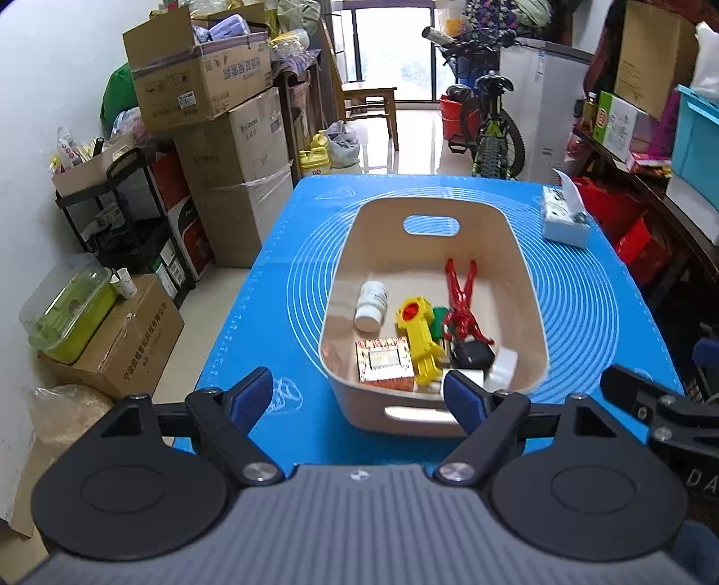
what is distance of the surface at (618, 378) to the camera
Approx. 118 millimeters
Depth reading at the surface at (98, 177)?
Approx. 704 millimeters
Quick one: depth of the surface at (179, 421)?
Approx. 84 millimeters
